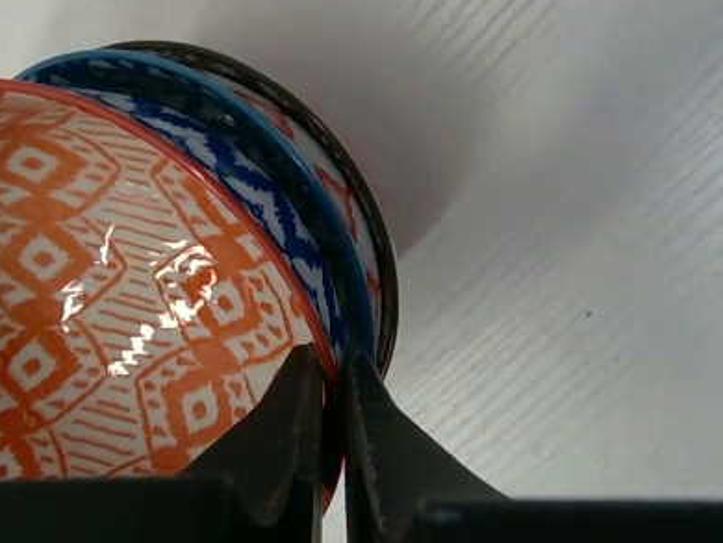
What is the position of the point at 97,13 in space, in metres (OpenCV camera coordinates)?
(-0.084, -0.082, 0.228)

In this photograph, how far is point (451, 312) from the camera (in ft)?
0.745

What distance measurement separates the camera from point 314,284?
135 mm

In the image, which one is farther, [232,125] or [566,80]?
[566,80]

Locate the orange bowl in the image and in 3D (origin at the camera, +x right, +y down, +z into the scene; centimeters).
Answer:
(65, 284), at (-7.4, 0.3, 17.9)

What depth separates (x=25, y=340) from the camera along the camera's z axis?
17.8cm

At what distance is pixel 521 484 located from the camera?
24.2 cm

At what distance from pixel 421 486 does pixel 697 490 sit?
17.4 cm

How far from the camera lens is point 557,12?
0.188 m

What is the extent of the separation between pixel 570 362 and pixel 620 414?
2.2 cm

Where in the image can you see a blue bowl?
(269, 182)

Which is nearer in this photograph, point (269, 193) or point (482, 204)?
point (269, 193)

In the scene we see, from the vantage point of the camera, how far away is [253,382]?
6.96 inches

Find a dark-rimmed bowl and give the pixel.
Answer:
(351,199)

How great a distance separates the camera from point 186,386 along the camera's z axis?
18.1 centimetres

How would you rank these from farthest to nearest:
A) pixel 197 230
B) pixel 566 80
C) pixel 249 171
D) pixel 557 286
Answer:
1. pixel 557 286
2. pixel 566 80
3. pixel 197 230
4. pixel 249 171

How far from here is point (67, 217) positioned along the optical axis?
17.2 cm

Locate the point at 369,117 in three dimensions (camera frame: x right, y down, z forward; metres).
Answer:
(0.002, -0.045, 0.213)

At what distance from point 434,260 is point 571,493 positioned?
8.9cm

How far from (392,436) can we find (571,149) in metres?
0.125
